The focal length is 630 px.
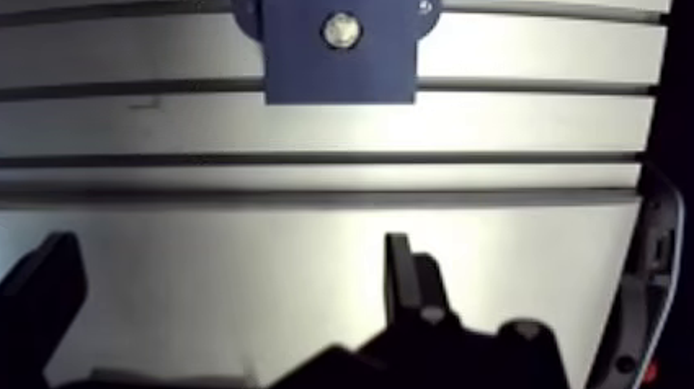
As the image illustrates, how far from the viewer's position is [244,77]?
37.0 cm

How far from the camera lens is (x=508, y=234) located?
0.419 meters

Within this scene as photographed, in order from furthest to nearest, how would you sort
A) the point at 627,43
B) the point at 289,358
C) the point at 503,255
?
the point at 289,358
the point at 503,255
the point at 627,43

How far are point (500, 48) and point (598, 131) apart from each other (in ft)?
0.307

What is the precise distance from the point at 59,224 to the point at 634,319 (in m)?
0.438

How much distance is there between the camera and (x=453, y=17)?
0.356 m

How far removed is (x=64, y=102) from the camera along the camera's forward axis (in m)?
0.370

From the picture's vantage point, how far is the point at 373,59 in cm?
29.6

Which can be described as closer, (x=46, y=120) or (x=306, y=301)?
(x=46, y=120)

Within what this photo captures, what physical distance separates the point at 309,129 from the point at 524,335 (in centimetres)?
28.5

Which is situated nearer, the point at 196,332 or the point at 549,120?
the point at 549,120

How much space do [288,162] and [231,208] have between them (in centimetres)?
4.7

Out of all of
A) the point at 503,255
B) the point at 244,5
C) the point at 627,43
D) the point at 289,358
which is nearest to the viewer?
the point at 244,5

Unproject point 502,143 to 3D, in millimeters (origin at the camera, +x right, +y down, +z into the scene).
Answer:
(100, -33, 397)

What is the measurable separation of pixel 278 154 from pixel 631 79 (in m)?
0.237

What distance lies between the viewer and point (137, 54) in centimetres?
35.9

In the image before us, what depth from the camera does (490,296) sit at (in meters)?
0.444

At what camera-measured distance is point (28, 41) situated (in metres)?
0.349

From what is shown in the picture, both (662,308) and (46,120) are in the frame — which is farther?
(662,308)

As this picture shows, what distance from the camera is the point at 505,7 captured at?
0.359m

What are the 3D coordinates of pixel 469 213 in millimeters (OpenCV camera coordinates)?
(81, 13, 411)

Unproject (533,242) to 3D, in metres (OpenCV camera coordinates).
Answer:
(0.130, 0.034, 0.424)

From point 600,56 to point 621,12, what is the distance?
3.3 centimetres
